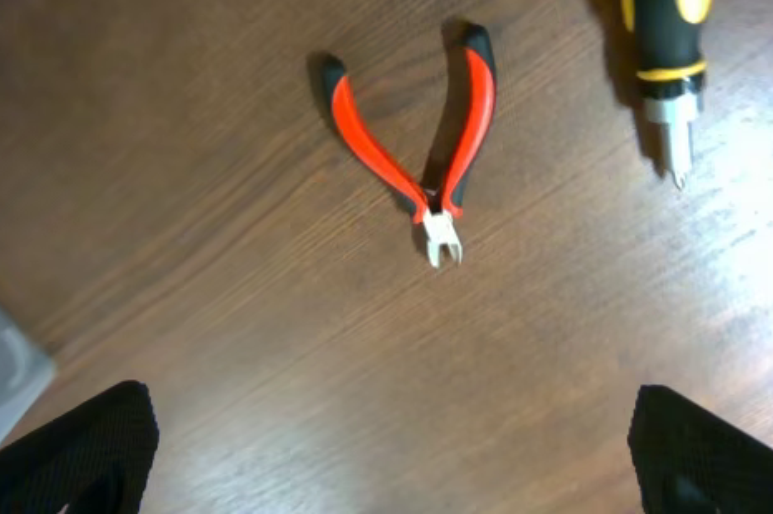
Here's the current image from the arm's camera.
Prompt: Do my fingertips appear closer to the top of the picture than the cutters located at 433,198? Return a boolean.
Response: false

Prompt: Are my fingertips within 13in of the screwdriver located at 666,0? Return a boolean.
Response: true

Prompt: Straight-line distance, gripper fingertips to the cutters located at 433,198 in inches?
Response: 6.5in

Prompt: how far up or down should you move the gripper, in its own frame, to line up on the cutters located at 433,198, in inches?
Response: down by 1.1in

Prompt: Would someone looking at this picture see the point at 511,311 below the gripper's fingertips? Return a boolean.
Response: false

